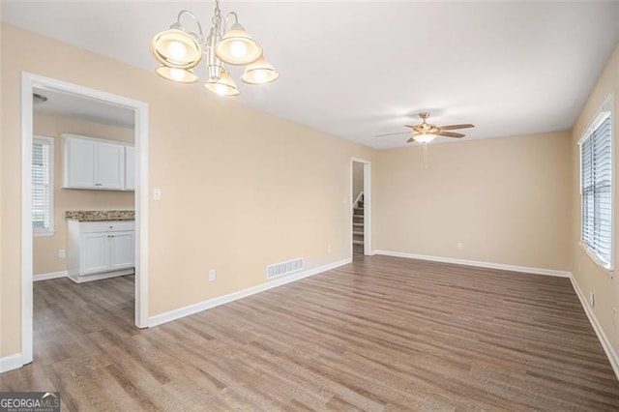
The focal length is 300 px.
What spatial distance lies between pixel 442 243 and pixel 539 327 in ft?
10.7

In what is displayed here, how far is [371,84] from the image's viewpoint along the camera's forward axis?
10.2 ft

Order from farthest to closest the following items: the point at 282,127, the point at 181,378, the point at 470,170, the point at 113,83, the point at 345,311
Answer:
the point at 470,170
the point at 282,127
the point at 345,311
the point at 113,83
the point at 181,378

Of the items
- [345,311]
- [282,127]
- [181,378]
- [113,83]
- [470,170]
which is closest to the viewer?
[181,378]

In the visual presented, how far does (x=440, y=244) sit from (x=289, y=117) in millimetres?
4033

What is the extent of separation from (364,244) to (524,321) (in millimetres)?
4159

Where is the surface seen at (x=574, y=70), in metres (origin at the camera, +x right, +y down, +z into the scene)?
(2.38, -1.22, 2.69)

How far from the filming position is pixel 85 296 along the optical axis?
378 centimetres

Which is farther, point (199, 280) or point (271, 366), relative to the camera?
point (199, 280)

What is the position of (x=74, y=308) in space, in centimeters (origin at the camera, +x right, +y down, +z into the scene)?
(-265, 115, 337)

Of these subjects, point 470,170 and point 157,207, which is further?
point 470,170

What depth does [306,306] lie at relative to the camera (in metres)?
3.53

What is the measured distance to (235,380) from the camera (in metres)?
2.05

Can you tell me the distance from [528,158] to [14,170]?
6.71 m

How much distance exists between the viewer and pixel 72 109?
4320mm

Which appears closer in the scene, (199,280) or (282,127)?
(199,280)

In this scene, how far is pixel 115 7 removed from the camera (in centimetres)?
192

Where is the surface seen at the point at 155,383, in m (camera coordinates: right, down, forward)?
(-1.04, 1.19, 2.01)

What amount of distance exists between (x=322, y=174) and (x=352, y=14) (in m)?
3.41

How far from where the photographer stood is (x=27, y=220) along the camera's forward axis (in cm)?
223

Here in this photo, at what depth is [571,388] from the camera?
196 cm

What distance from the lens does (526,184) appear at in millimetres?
5223

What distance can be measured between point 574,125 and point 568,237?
1.81 metres
